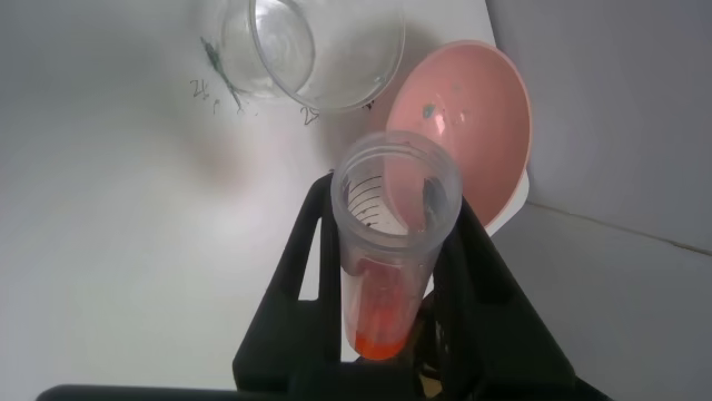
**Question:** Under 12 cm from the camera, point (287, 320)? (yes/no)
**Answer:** yes

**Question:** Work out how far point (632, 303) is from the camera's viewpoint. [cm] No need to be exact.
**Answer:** 42 cm.

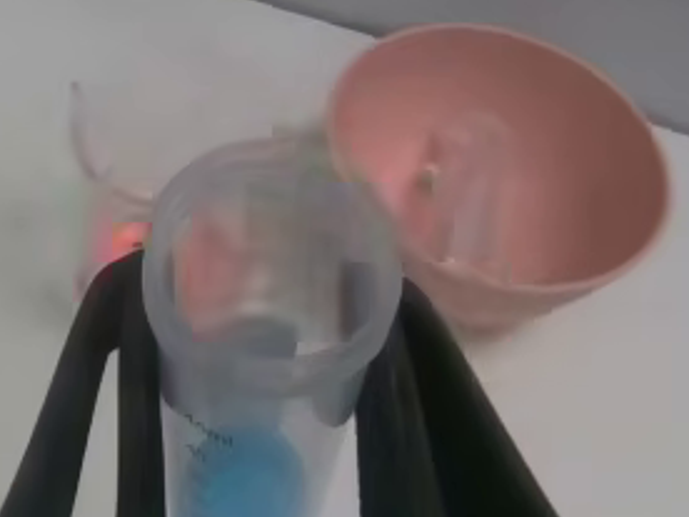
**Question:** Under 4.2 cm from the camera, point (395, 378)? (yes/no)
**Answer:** no

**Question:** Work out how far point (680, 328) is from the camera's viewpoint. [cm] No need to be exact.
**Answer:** 44 cm.

